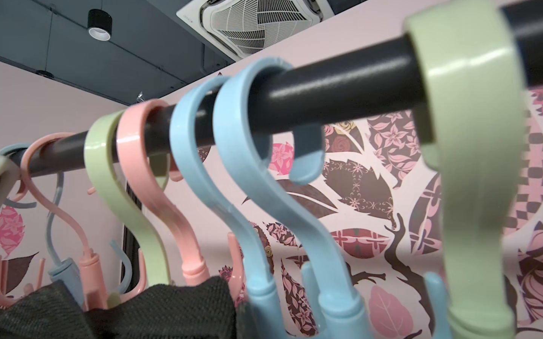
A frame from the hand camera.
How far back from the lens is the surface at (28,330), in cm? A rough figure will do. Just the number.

10

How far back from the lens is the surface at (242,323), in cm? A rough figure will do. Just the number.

8

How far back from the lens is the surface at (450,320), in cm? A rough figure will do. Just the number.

10

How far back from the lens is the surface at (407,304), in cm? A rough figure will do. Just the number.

35

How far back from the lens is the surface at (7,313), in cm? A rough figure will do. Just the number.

10

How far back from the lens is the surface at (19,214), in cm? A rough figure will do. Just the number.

41

